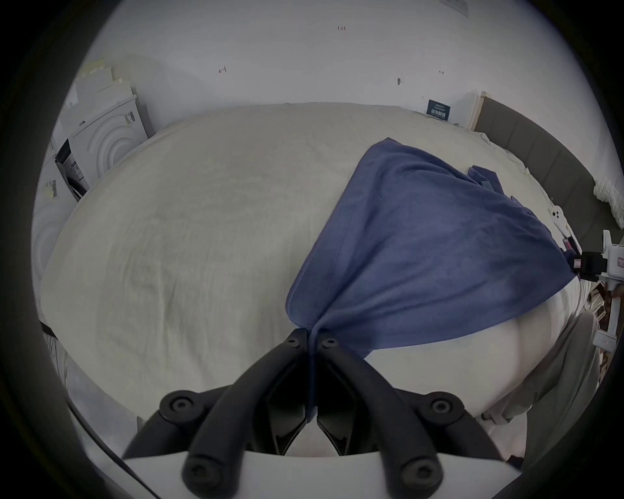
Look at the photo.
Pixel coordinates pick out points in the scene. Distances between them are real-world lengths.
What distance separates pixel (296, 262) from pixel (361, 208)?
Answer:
Best guess: 9.6 cm.
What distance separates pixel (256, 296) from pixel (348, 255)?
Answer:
Best guess: 9.4 cm.
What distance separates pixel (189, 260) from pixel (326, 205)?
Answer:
Best guess: 18.2 cm.
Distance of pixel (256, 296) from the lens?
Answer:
16.2 cm from the camera.
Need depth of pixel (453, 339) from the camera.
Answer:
13.1 cm or so.
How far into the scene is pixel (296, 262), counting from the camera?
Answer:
Close to 18.4 cm.
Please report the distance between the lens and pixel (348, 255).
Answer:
It's 16.8 cm away.
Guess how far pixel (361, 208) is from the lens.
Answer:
I'd estimate 20.3 cm.
